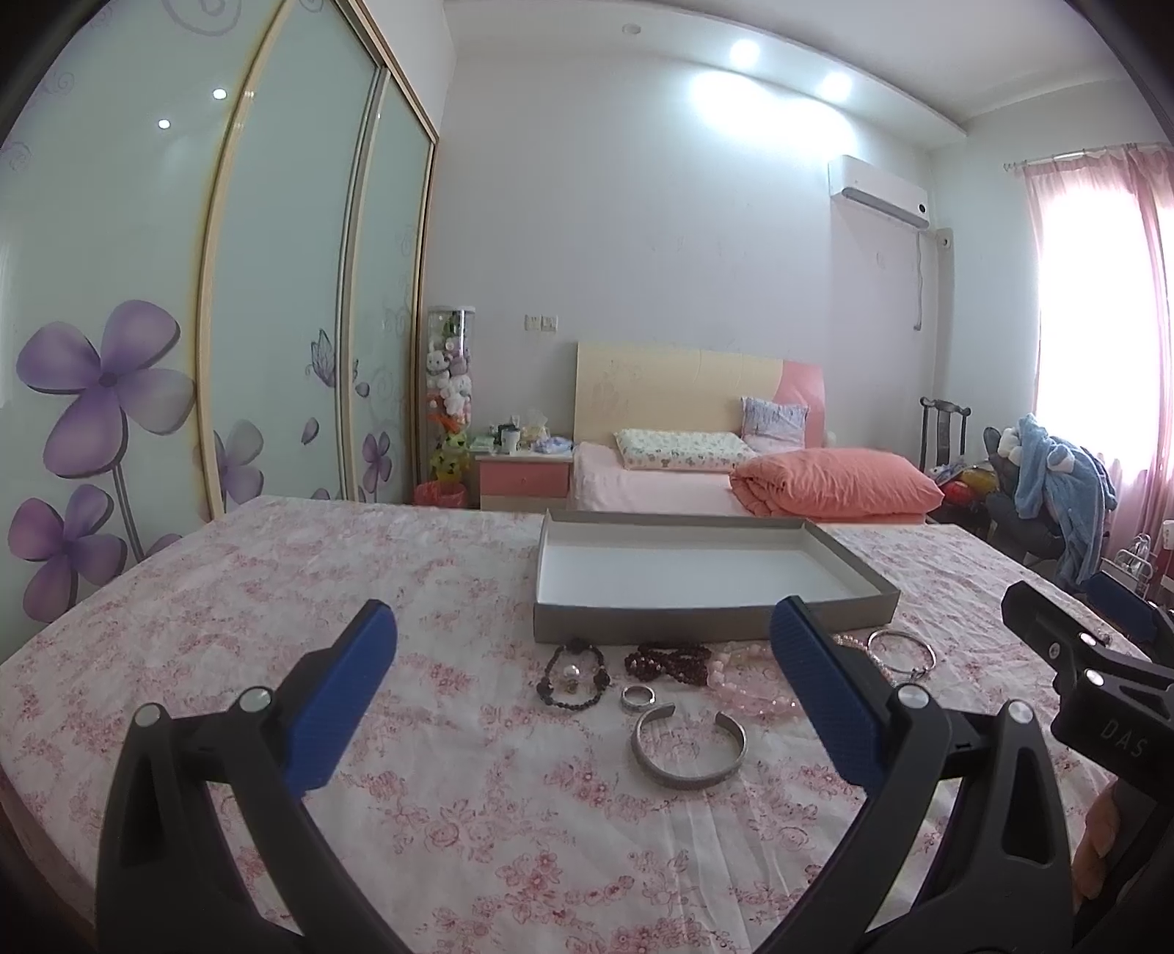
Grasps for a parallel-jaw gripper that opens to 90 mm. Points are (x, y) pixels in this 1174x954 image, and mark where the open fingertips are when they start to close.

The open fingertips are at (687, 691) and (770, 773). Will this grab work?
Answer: No

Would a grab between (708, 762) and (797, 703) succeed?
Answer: No

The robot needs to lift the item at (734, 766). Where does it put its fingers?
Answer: [[616, 726], [762, 759]]

